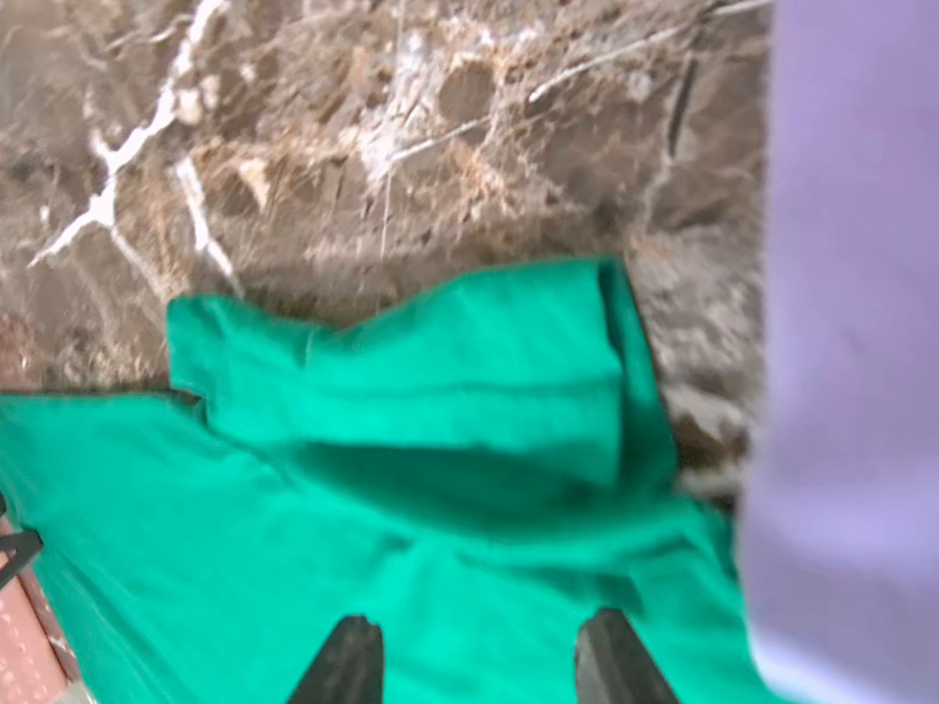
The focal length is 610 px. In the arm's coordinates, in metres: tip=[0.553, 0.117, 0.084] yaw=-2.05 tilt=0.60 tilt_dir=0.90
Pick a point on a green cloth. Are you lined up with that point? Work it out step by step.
Green cloth: at (418, 468)
Spot straight below the gripper: (620, 460)
Offset right in the image ~ -0.057 m
Offset up in the image ~ -0.023 m
Image right, in the arm's axes = (cos(yaw), sin(yaw)) = (cos(-2.05), sin(-2.05)) = (-0.461, -0.887)
Image up, in the arm's axes = (-sin(yaw), cos(yaw)) = (0.887, -0.461)
Move = offset right * image right + offset up * image up = -0.057 * (-0.461, -0.887) + (-0.023) * (0.887, -0.461) = (0.006, 0.061) m
New position = tip + move = (0.553, 0.117) + (0.006, 0.061) = (0.559, 0.178) m
Length of the move = sqrt(0.006**2 + 0.061**2) = 0.061 m
Lined up (within 0.02 m)? 0.061 >= 0.02, so no
